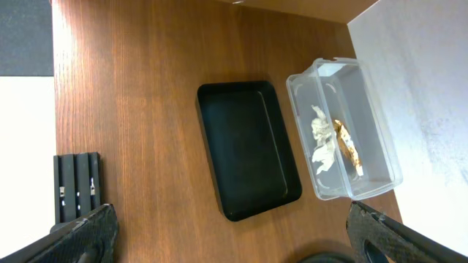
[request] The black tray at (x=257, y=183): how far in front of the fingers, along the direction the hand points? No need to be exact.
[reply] About 34 cm along the axis.
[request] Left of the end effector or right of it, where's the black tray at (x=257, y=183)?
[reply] It's right for the black tray at (x=257, y=183).
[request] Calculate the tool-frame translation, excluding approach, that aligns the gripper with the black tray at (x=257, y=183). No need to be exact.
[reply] Move 5 cm right and 25 cm down.
